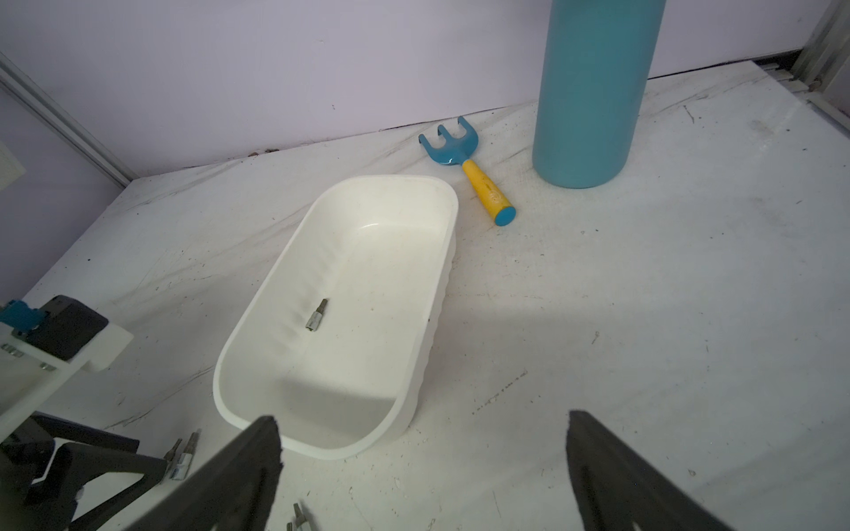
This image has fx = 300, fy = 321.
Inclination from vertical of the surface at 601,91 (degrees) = 2
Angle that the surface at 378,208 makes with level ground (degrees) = 79
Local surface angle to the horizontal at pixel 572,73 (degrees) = 88
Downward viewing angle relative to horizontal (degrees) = 51
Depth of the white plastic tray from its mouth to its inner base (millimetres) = 63
